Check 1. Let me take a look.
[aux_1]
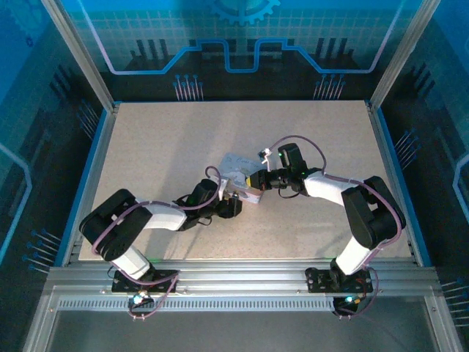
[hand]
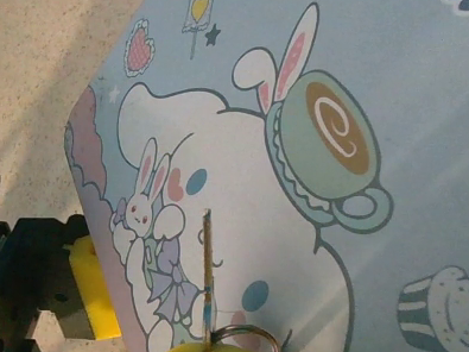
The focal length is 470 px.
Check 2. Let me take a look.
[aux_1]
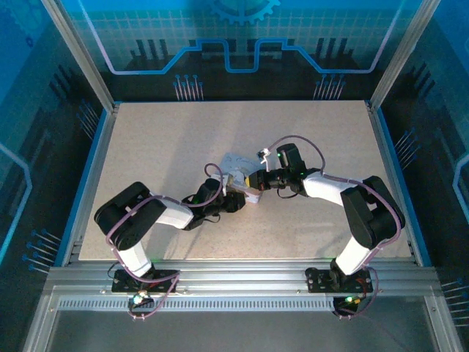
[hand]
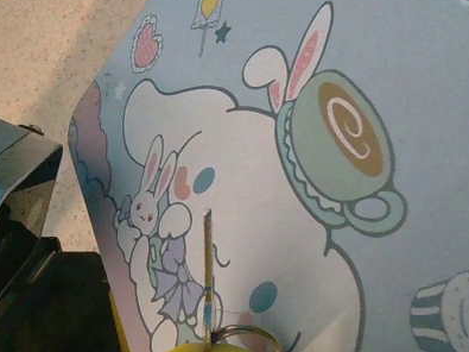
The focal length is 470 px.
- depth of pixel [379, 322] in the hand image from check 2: 8.2 cm
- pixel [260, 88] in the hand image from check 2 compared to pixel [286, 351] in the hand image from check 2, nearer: pixel [286, 351] in the hand image from check 2
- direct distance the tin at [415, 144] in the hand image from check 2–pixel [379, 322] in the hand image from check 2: 3.2 cm
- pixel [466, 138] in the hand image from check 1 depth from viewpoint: 8.0 cm
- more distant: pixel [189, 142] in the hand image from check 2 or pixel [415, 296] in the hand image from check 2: pixel [189, 142] in the hand image from check 2
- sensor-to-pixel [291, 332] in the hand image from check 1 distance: 9.2 cm
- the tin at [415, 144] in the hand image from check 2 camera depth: 8.6 cm
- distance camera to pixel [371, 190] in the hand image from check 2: 8.9 cm
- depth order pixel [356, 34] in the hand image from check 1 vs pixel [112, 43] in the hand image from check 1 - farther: pixel [112, 43] in the hand image from check 1
